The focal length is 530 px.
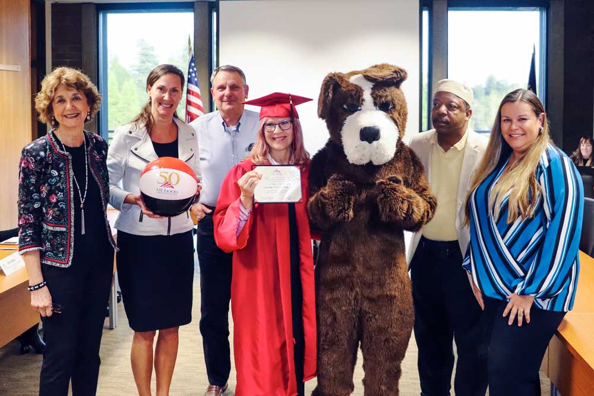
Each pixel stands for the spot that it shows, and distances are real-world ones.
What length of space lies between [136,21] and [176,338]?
5.55 metres

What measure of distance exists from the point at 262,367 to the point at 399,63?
4662 millimetres

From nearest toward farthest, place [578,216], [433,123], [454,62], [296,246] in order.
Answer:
[578,216], [296,246], [433,123], [454,62]

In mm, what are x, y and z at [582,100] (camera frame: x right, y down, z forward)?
(3404, -1169, 6312)

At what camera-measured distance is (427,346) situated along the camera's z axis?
2.43 metres

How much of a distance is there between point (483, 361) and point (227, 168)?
1.47m

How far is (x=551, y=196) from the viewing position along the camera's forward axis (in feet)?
5.49

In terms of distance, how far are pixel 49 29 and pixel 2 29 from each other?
276 centimetres

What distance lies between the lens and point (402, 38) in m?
5.91

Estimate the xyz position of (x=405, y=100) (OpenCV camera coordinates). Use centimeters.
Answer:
(42, -38, 203)

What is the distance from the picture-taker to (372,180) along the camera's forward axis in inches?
76.6

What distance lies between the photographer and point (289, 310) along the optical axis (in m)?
1.96

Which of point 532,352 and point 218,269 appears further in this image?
point 218,269

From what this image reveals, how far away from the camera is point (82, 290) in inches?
78.1

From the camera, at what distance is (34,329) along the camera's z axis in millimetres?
3297

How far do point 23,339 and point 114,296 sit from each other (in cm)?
64

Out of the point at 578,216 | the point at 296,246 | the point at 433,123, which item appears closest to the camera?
the point at 578,216

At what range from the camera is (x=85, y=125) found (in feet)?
22.1

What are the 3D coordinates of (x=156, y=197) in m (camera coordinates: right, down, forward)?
(-0.53, 0.00, 2.00)

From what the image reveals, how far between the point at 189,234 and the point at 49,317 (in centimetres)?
65

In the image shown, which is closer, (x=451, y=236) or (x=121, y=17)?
(x=451, y=236)

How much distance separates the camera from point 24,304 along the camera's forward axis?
2641 millimetres
